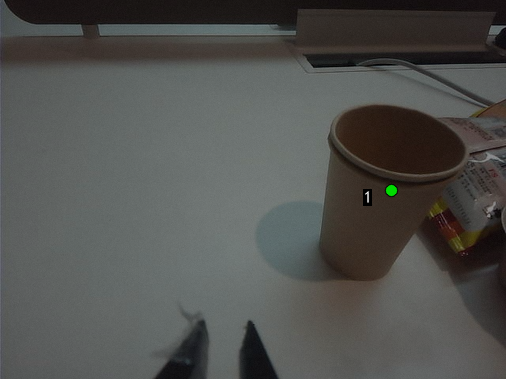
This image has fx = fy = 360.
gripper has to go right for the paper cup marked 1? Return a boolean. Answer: True
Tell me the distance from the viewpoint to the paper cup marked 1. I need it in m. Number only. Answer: 0.180
